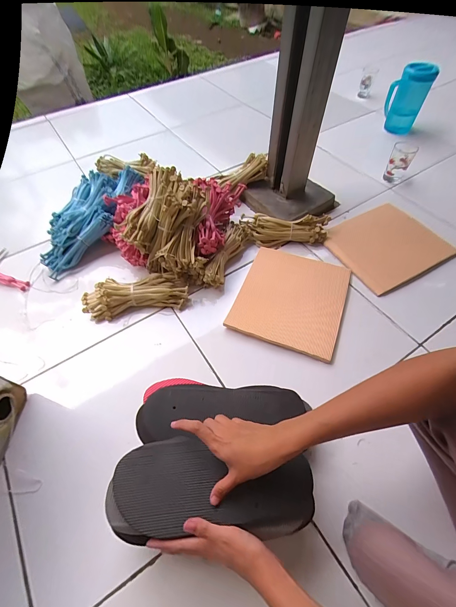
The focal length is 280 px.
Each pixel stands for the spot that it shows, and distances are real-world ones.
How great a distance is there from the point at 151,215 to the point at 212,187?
184 mm

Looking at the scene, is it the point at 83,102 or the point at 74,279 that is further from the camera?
the point at 83,102

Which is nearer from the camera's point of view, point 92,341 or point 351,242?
point 92,341

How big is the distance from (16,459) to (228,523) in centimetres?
39.4

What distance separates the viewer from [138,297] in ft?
2.106

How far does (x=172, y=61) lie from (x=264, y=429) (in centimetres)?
232.3

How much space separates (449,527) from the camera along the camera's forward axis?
42.7 centimetres

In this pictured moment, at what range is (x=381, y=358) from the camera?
583 millimetres

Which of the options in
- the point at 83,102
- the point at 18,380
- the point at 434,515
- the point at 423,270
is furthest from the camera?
the point at 83,102

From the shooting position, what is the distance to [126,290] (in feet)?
2.121

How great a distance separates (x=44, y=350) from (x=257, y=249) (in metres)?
0.571

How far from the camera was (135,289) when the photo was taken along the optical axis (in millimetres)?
646

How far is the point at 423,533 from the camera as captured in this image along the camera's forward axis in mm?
433

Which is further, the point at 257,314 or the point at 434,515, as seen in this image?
the point at 257,314

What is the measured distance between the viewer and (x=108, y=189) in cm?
75.0

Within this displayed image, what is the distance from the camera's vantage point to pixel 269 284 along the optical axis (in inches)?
27.00

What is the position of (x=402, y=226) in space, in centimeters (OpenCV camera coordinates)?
(45.5, -20.2, 73.6)

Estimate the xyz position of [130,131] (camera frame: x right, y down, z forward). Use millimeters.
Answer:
(-471, -832, 1361)

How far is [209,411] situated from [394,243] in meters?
0.607

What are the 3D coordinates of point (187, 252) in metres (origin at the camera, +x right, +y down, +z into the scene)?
(-0.093, -0.116, 0.647)

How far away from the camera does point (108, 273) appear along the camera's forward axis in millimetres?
836

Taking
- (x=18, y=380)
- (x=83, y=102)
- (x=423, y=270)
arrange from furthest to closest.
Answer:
(x=83, y=102) → (x=423, y=270) → (x=18, y=380)

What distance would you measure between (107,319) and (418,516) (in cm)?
68.1
